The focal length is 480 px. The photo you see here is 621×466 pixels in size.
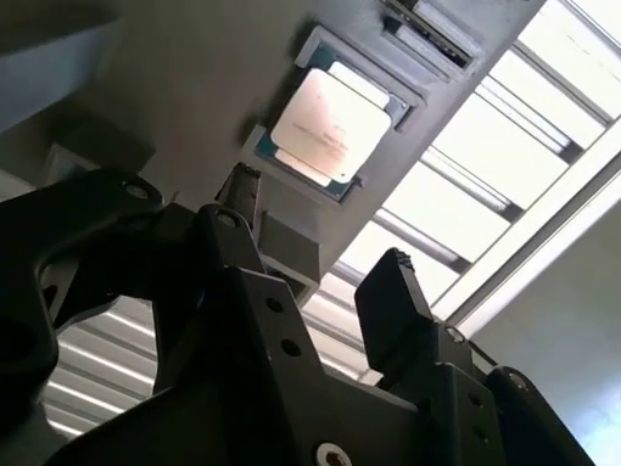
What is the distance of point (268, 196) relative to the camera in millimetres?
241

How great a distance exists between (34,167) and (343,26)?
164 millimetres

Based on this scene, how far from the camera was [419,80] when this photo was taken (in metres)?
0.21

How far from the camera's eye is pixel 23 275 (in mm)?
70

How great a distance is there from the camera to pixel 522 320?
4.434 feet

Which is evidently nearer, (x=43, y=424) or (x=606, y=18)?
(x=43, y=424)

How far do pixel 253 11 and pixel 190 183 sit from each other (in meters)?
0.08

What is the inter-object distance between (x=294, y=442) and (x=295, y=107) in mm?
165

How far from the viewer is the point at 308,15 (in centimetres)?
20.1

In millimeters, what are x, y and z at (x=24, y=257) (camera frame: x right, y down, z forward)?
(-44, 4, 73)

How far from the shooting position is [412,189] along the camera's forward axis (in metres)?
0.25

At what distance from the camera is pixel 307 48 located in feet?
0.65

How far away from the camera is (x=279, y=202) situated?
0.795 ft

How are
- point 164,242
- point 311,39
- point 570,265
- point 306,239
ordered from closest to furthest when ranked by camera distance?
point 164,242
point 311,39
point 306,239
point 570,265

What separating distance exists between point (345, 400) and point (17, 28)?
5.54 inches

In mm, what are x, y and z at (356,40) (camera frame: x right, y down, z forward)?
(19, -81, 206)

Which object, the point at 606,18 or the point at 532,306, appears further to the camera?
the point at 532,306

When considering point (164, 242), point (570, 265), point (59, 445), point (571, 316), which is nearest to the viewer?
point (59, 445)

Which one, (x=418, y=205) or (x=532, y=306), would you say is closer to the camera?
(x=418, y=205)

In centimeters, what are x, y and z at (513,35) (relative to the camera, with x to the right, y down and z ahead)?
(8.5, -8.3, 20.6)

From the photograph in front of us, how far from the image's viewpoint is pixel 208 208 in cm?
11.2

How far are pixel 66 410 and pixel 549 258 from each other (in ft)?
1.08

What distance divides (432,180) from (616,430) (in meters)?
1.80
